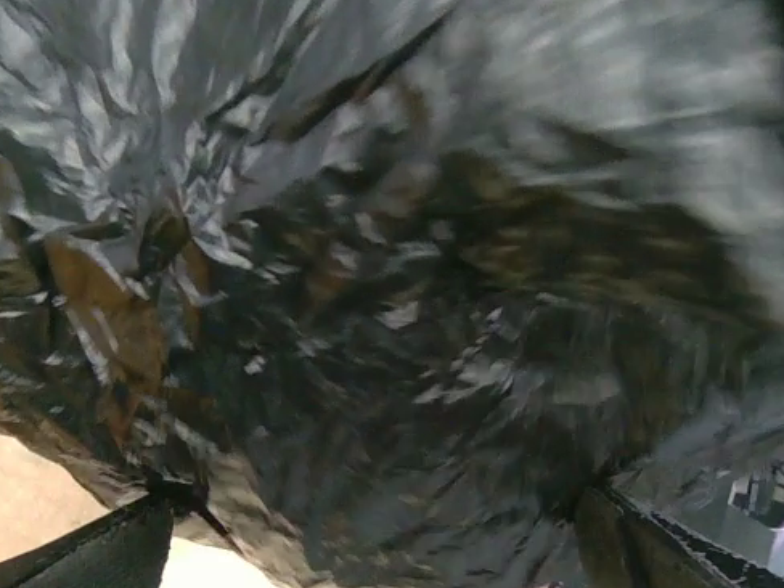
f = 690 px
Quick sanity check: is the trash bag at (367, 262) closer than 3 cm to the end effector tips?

no

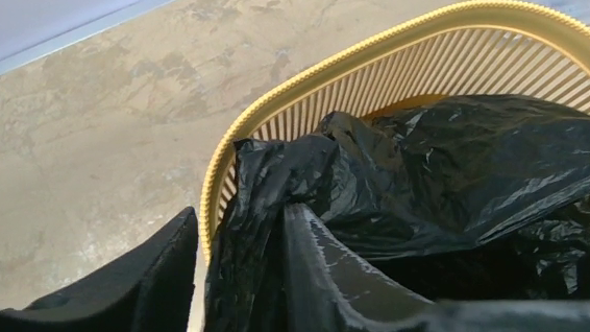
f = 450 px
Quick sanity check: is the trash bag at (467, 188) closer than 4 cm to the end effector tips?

no

